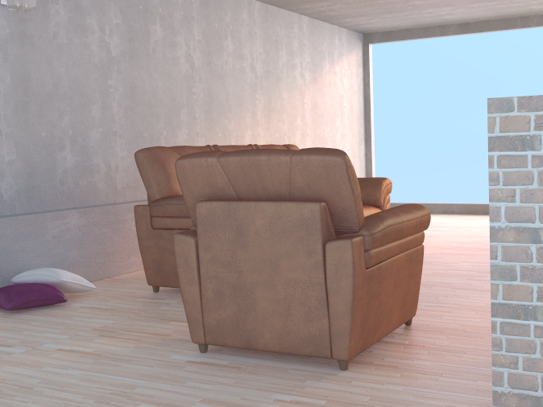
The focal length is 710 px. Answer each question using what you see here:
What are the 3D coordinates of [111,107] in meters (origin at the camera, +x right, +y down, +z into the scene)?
(-1.24, -0.75, 5.66)

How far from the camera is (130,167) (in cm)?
585

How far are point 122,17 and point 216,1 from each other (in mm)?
1323

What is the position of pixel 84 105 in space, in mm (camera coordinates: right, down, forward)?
(-1384, -731, 5424)

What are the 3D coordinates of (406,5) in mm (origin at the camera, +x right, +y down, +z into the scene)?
(1488, -2194, 7747)

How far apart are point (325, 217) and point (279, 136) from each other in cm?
501

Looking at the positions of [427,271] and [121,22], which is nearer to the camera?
[427,271]

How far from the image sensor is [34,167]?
5.04m

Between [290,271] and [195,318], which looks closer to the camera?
[290,271]

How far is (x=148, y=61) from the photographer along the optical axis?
6011 millimetres

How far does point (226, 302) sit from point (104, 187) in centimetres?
275

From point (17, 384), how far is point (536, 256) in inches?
82.6

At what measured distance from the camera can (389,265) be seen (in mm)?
3148

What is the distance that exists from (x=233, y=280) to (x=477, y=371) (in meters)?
1.08

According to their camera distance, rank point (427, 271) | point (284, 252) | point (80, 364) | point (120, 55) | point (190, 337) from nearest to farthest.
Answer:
point (284, 252) < point (80, 364) < point (190, 337) < point (427, 271) < point (120, 55)

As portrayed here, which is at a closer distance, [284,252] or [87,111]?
[284,252]

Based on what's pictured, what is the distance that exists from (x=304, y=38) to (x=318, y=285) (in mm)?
5862

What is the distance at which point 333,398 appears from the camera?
262 cm

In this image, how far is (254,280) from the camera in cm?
305

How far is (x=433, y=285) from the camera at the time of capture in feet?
15.1

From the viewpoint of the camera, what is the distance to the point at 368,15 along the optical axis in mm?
8335

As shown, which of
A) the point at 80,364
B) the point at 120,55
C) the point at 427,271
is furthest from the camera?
the point at 120,55

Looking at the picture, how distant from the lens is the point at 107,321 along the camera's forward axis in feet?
13.2
